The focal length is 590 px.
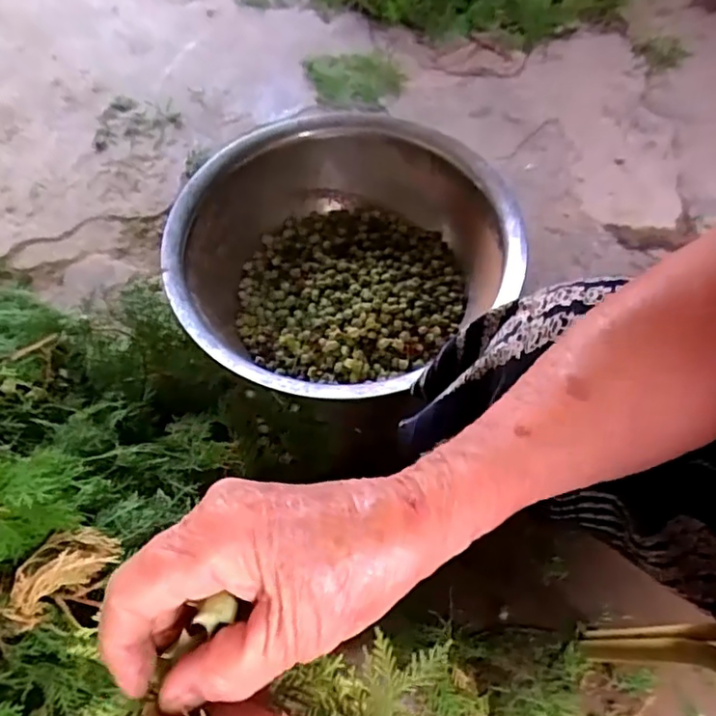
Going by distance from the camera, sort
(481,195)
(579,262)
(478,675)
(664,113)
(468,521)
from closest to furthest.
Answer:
(468,521) → (478,675) → (481,195) → (579,262) → (664,113)

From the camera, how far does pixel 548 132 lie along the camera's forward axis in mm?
1067

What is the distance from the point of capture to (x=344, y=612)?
0.199 m

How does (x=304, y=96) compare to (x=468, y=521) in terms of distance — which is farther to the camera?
(x=304, y=96)

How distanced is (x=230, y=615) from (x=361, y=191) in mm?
788

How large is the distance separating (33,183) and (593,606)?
1047 mm

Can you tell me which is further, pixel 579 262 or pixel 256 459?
pixel 579 262

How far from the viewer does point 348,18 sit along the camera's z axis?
1205 mm

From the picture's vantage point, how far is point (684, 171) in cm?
103.7

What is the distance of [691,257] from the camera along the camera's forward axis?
0.272 meters

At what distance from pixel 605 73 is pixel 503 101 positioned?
20.4 centimetres

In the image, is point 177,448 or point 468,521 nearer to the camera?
point 468,521

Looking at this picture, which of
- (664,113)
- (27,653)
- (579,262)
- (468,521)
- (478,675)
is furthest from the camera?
(664,113)

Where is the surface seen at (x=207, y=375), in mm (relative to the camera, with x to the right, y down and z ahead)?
(-190, 24, 747)

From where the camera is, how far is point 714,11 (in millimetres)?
1350

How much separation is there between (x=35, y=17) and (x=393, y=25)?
0.699m

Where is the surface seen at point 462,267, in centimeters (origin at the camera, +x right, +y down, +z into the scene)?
(15.3, -12.9, 86.7)

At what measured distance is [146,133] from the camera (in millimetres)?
1046

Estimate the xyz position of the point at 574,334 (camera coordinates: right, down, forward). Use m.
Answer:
(0.100, -0.010, 0.273)

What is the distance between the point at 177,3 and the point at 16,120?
42.9cm

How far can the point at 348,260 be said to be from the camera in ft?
2.860

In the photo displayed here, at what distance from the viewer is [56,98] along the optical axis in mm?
1083

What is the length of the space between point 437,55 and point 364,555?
113.5cm
